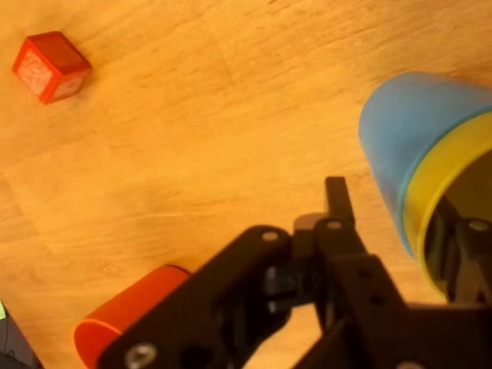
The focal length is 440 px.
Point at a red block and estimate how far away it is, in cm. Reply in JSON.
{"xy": [51, 66], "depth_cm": 30.9}
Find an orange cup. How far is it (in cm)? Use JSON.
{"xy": [89, 341], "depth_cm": 34.7}
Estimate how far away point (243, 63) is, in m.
0.282
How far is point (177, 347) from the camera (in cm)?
8.2
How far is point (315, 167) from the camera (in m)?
0.292
